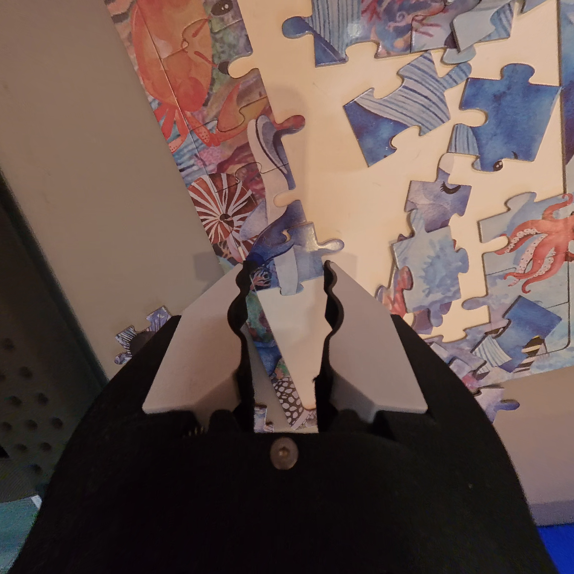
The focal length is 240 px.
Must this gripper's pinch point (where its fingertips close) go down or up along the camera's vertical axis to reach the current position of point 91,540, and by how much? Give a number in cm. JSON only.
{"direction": "down", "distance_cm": 5.5}

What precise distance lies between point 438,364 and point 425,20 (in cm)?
16.1

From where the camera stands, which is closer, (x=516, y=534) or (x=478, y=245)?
(x=516, y=534)

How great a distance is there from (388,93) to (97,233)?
0.191m

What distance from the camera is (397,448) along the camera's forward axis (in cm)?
5.1

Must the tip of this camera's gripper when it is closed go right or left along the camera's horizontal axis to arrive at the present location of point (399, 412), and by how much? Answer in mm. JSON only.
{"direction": "right", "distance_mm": 28}

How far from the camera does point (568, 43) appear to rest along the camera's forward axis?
11.7 cm

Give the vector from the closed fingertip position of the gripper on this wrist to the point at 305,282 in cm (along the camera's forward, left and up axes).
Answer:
(0.7, -1.2, -1.2)

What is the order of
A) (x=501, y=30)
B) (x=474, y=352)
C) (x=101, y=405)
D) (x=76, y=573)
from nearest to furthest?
(x=76, y=573), (x=101, y=405), (x=501, y=30), (x=474, y=352)

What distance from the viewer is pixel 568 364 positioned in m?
0.167

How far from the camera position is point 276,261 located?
6.14 inches

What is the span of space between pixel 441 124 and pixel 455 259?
0.076 meters

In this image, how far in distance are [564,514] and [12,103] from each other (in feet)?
1.641

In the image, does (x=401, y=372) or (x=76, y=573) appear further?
(x=401, y=372)

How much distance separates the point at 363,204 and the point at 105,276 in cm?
17.6

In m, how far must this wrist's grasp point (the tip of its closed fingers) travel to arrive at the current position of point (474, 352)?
0.145

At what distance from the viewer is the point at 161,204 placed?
0.148 metres

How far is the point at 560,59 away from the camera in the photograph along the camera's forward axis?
11.9cm

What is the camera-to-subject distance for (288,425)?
195 millimetres

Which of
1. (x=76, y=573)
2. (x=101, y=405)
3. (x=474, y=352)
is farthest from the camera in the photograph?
(x=474, y=352)

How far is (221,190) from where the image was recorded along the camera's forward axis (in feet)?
0.475

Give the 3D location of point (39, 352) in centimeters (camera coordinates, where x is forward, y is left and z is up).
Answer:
(16.1, 16.5, -4.4)

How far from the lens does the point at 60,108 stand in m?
0.135

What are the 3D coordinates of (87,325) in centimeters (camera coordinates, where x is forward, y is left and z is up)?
(17.5, 14.5, -2.8)

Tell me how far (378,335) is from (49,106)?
20.9 cm

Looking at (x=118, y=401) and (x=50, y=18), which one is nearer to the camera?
(x=118, y=401)

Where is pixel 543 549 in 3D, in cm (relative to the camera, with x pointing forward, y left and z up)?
(4.1, -4.4, -4.5)
